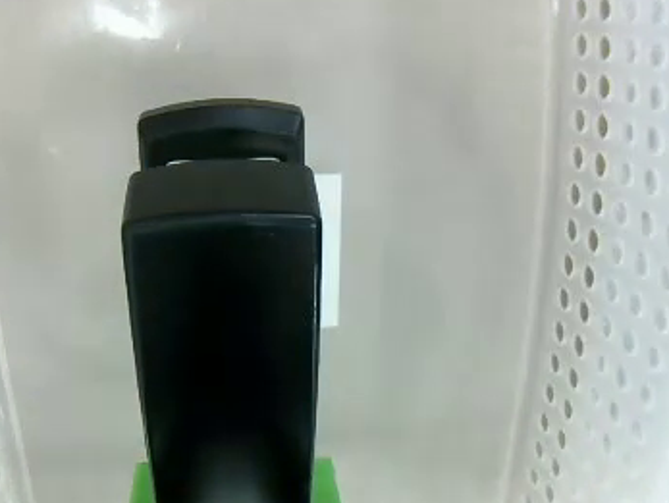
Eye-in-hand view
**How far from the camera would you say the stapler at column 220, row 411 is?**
10.3 cm.

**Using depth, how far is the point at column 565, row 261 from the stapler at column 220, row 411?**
16.2 cm.

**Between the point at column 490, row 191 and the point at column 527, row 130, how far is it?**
2.4 cm.

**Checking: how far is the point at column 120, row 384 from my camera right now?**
21.8 cm.

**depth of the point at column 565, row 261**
23.2 cm.

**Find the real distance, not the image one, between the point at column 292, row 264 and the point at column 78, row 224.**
12.5 cm.

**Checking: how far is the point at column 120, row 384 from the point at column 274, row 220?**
14.5 cm.

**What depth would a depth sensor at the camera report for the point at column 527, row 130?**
22.6 cm.

